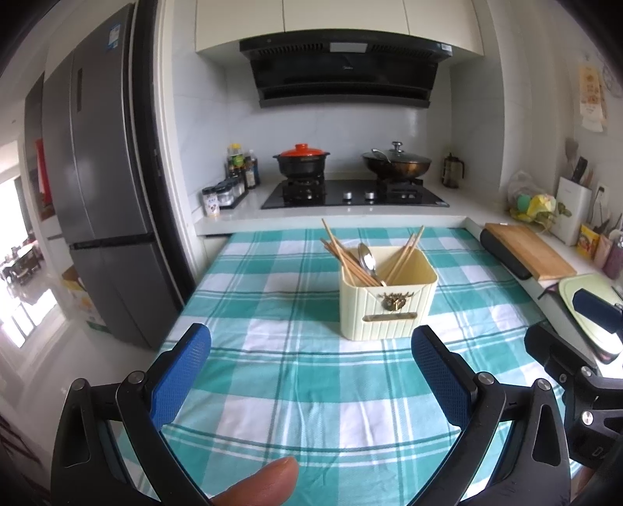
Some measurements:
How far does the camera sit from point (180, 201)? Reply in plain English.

Somewhere near 73.3 centimetres.

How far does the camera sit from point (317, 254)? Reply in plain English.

Somewhere near 69.1 centimetres.

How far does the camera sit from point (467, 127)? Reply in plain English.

Somewhere near 91.6 centimetres.

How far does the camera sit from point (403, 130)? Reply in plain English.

Somewhere near 112.3 centimetres.

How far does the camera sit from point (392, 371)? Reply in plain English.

Somewhere near 34.9 centimetres.

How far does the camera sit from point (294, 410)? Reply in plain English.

Somewhere near 30.4 centimetres.

